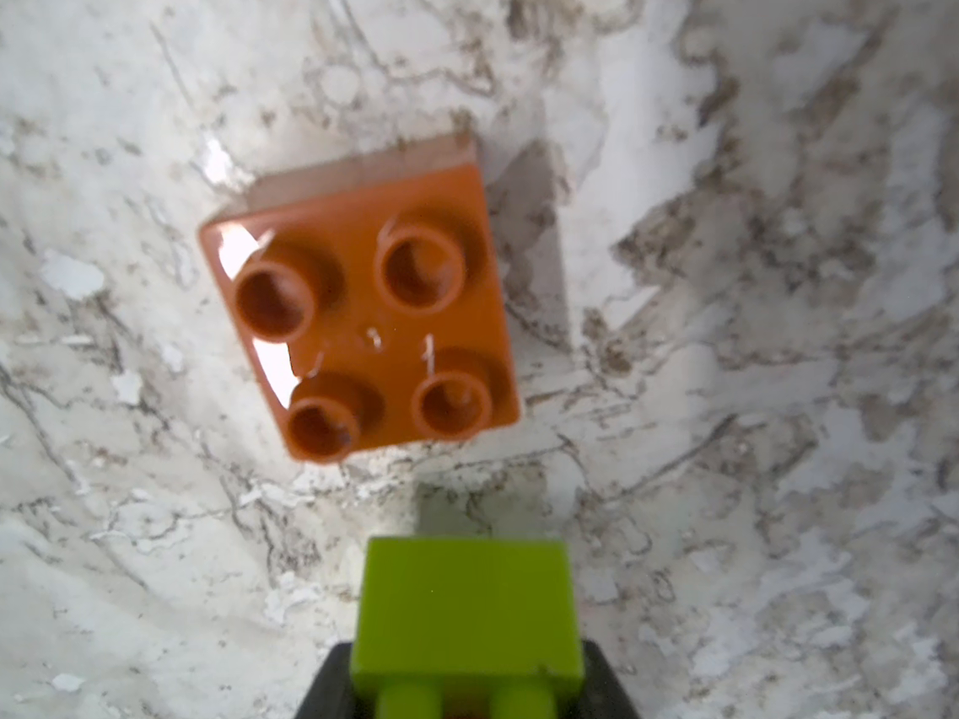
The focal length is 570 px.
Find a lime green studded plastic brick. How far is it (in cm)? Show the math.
Position in the image: (465, 625)
Endpoints: (354, 641), (580, 647)
Apparent size = √((580 - 354)² + (647 - 641)²) = 226 px
True size ≈ 3.1 cm
Distance from the camera = focal length × true size / apparent size = 570 × 3.1 / 226 = 7.8 cm
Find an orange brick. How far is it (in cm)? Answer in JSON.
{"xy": [352, 253], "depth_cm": 6.1}
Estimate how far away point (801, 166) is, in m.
0.077
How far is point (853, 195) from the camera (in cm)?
7.9
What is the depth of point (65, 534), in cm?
11.1
